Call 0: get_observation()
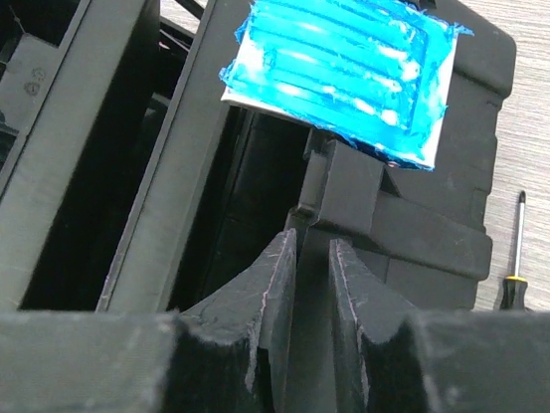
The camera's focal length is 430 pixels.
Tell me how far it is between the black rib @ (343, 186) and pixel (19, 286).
Roughly 14.1 cm
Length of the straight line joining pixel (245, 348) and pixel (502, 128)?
Roughly 36.8 cm
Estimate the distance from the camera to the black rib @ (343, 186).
Roughly 14.1 cm
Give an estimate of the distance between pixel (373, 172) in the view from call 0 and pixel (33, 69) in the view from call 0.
Roughly 26.8 cm
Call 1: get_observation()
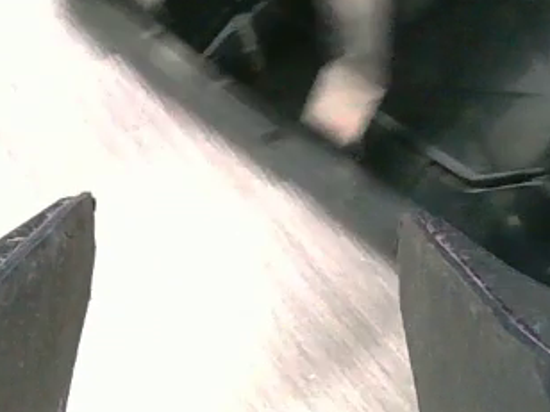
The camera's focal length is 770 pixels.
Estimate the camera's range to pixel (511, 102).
Roughly 30.1 cm
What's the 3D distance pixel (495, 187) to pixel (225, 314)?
Roughly 11.3 cm
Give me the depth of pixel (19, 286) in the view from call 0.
Roughly 18.8 cm
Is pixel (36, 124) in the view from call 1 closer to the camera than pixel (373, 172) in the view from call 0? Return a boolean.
False
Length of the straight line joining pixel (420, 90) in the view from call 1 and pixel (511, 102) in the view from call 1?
Roughly 3.6 cm
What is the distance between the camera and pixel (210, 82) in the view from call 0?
Roughly 21.2 cm
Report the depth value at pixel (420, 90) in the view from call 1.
Roughly 31.1 cm
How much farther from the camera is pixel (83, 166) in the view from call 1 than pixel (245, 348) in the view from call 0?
26.0 cm
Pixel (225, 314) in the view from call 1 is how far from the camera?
Roughly 30.3 cm
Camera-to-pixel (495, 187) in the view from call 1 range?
Roughly 29.1 cm
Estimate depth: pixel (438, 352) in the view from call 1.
Roughly 11.8 cm
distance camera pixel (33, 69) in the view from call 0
Roughly 30.7 cm
